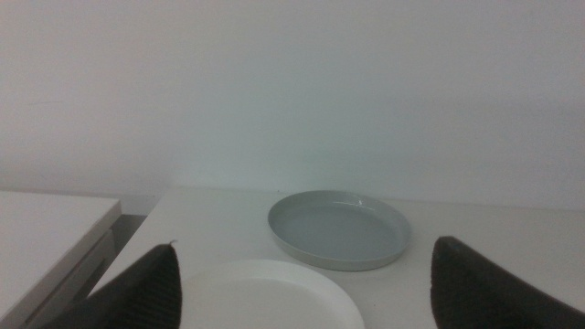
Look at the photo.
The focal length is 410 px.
<question>Give the distance from the end effector fingertips to the grey bowl seen at x=338, y=227.
A) 163 mm
B) 736 mm
C) 269 mm
D) 445 mm</question>
<answer>D)</answer>
<question>Give the distance from the end effector fingertips to the white bowl seen at x=266, y=297.
A) 200 mm
B) 315 mm</question>
<answer>B)</answer>
